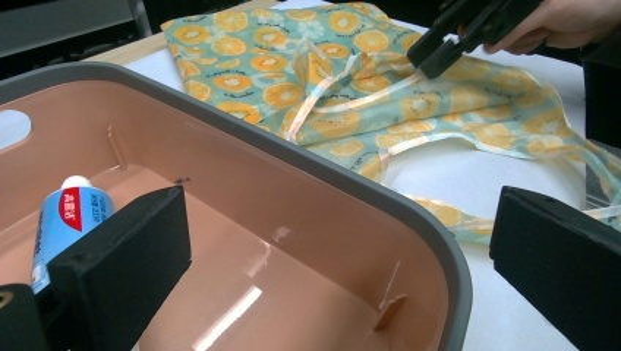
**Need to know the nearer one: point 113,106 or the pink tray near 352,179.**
the pink tray near 352,179

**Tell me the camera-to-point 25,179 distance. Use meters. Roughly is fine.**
0.21 meters

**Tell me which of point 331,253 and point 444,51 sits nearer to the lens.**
point 331,253

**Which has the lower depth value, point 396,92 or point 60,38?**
point 396,92

